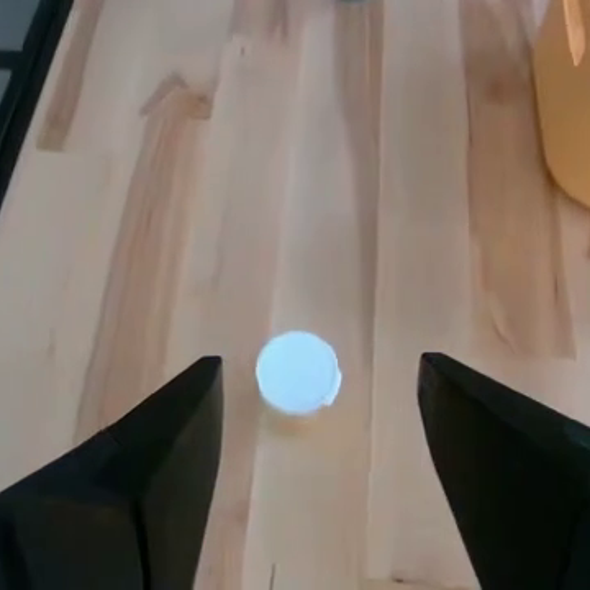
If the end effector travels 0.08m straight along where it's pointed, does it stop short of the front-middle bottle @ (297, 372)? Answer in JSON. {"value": false}
